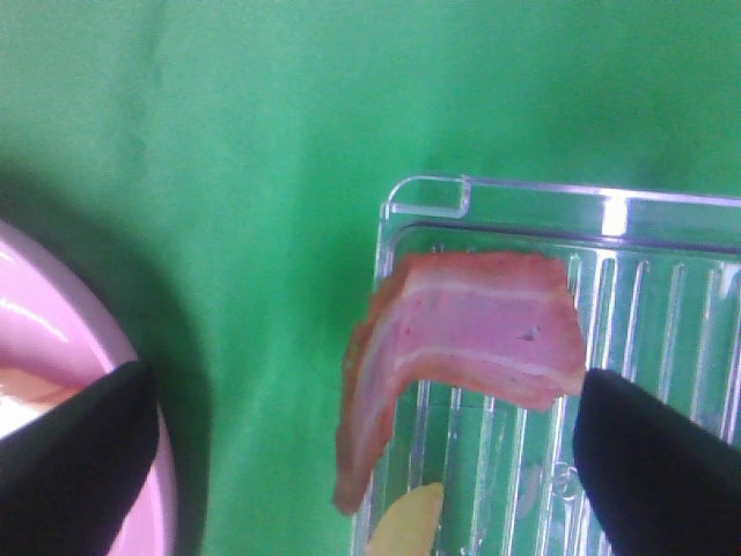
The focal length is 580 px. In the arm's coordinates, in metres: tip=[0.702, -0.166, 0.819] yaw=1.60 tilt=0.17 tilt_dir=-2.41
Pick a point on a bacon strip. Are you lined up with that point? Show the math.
Bacon strip: at (464, 336)
Going straight down, the gripper lands at: (378, 368)
Gap right in the image ≈ 0.025 m
Gap up in the image ≈ -0.011 m (measured in the arm's xy plane; from this camera angle, the point appears above the landing spot)
Image right, in the arm's axes = (cos(yaw), sin(yaw)) = (cos(1.60), sin(1.60)) = (-0.029, 1.000)
Image up, in the arm's axes = (-sin(yaw), cos(yaw)) = (-1.000, -0.029)
Move = gap right * image right + gap up * image up = 0.025 * (-0.029, 1.000) + (-0.011) * (-1.000, -0.029) = (0.010, 0.025) m
New position = tip + move = (0.702, -0.166) + (0.010, 0.025) = (0.712, -0.141) m
Length of the move = sqrt(0.010^2 + 0.025^2) = 0.027 m
Lined up (within 0.02 m)? 0.027 >= 0.02, so no
